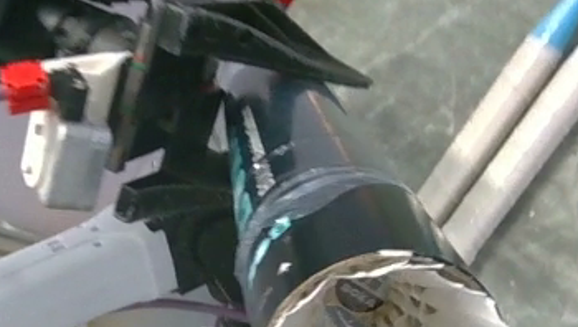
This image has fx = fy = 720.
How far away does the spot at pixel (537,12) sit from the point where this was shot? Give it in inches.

about 20.3 inches

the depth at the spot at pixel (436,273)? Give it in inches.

about 7.4 inches

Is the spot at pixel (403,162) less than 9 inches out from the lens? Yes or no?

no

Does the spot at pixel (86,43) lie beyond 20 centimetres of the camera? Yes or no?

yes

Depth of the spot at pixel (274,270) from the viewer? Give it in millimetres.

about 202 millimetres

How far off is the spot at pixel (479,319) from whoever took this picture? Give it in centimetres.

about 19.1 centimetres

